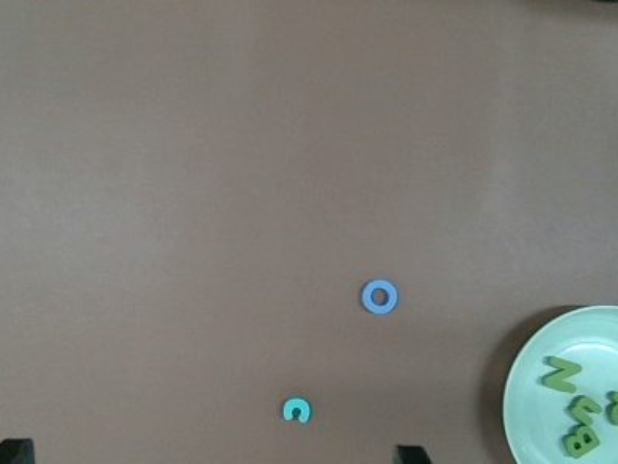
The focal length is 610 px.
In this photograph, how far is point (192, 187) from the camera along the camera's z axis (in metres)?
0.584

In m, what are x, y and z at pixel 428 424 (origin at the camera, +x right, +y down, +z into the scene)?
(0.116, 0.187, 0.599)

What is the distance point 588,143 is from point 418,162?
0.577 ft

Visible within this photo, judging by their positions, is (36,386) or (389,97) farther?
(389,97)

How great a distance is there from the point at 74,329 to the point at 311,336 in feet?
0.746

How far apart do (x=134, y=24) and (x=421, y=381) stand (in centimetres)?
44.8

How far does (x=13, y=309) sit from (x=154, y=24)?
309mm

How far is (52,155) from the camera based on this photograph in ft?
1.865

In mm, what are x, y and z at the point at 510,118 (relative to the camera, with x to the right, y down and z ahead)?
(200, -113, 628)

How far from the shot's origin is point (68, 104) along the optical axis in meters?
0.573

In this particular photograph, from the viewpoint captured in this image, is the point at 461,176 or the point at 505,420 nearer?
the point at 505,420

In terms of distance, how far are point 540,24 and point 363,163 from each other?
0.232 m

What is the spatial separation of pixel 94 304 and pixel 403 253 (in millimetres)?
304

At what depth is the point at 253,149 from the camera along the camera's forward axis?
1.947 feet

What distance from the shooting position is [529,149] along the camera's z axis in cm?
62.9

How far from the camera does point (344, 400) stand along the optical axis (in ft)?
1.935

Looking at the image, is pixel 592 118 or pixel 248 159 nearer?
pixel 248 159

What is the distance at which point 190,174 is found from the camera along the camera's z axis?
584 mm

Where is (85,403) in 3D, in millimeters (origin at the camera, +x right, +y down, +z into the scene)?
(-213, 164, 558)

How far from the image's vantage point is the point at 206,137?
1.931 feet

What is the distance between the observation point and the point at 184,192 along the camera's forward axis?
1.911ft
